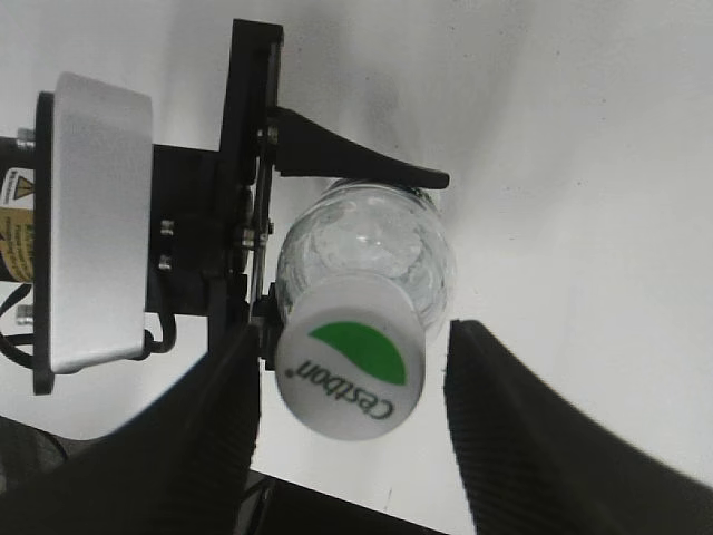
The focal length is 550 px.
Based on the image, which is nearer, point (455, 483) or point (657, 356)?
point (657, 356)

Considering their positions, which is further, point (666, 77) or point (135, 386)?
point (135, 386)

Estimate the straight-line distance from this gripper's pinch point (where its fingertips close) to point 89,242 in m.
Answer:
0.08

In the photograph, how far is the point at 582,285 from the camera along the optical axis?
0.28 m

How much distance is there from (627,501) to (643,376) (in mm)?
250

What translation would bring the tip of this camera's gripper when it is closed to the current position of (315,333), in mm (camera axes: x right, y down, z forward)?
(-8, -7, -6)

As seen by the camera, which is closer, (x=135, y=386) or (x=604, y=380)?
(x=604, y=380)

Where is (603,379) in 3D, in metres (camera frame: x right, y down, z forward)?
(0.126, 0.068, 0.285)

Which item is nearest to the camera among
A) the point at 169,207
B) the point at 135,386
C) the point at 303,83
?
the point at 169,207

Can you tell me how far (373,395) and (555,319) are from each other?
0.648 ft

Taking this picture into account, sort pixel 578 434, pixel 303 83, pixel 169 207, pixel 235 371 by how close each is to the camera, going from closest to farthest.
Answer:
1. pixel 578 434
2. pixel 235 371
3. pixel 169 207
4. pixel 303 83

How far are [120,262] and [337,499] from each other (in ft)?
0.91

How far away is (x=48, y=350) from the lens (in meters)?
0.15

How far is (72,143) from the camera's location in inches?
5.40

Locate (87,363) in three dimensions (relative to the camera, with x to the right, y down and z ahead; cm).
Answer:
(-7.4, 3.2, 15.0)

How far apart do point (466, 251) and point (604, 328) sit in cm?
8.0

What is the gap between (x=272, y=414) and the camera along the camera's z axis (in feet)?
1.16

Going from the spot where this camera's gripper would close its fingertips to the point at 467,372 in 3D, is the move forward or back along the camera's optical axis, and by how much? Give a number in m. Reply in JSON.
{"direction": "back", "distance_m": 0.019}

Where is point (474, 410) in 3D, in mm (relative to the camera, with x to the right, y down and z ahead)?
(21, 29, 99)

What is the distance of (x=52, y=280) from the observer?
0.465ft

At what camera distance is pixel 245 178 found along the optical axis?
217mm

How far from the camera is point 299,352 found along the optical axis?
117 mm

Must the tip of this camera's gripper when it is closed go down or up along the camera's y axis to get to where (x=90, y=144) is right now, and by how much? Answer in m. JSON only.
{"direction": "up", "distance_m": 0.051}

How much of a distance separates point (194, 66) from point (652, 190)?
259mm

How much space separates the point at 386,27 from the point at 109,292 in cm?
20.5

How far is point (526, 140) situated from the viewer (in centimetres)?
28.1

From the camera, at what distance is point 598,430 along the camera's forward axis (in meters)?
0.08
